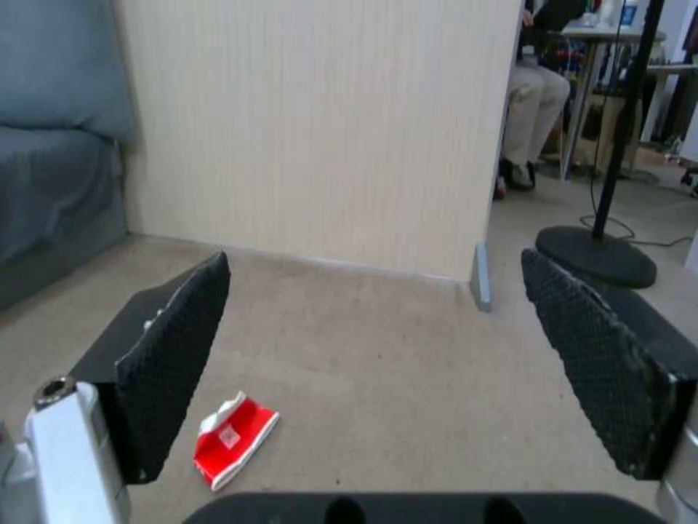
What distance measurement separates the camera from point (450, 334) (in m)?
0.94

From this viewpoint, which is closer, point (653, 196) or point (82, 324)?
point (82, 324)

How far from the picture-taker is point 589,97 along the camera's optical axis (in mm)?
2592

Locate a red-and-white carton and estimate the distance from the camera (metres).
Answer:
(232,440), 0.612 metres

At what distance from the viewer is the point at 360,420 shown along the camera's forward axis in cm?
69.6

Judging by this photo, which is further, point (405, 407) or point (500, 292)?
point (500, 292)

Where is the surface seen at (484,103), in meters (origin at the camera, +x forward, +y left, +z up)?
(0.993, -0.377, 0.337)

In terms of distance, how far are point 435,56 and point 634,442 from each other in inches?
40.32

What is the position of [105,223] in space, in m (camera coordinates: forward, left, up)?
(1.143, 0.816, 0.096)

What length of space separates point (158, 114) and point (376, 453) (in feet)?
3.44

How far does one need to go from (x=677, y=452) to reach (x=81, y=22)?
1363 mm

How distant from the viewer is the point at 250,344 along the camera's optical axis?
85.1 cm

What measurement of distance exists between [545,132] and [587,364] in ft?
7.38

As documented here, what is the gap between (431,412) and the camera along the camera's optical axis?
72.7 cm

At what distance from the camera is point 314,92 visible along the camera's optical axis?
105.2 centimetres

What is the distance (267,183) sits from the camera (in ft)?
3.78

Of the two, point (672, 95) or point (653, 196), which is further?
point (672, 95)

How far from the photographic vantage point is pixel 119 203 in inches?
47.25
